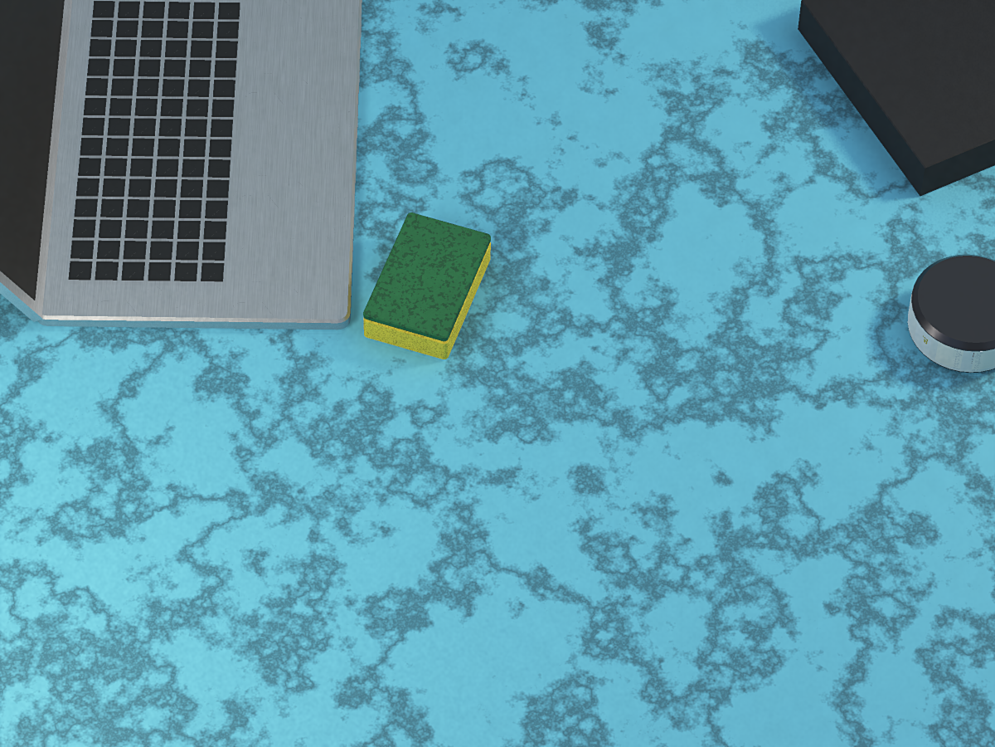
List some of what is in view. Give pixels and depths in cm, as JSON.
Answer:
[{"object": "sponge", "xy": [427, 285], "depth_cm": 264.7}]

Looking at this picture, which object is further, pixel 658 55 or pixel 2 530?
pixel 658 55

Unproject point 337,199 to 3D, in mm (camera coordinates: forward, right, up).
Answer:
(2712, -117, 127)

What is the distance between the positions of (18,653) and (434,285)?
40.2 cm

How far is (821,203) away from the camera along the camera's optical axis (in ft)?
8.958

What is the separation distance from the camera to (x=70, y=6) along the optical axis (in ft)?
9.233

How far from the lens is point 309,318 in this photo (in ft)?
8.695

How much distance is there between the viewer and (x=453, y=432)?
8.560 feet

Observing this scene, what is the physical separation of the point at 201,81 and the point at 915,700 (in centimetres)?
72.3

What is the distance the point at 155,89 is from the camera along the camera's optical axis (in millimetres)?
2769

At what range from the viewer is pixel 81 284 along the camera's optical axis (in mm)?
2665

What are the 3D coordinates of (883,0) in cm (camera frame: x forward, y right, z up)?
(279.9, 29.1, 28.1)

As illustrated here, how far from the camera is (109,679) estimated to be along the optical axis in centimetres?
249.1

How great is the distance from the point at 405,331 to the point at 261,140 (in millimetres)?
211

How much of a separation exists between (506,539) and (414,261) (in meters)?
0.228

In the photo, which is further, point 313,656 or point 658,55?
point 658,55

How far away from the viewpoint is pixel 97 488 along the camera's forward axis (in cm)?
257.9
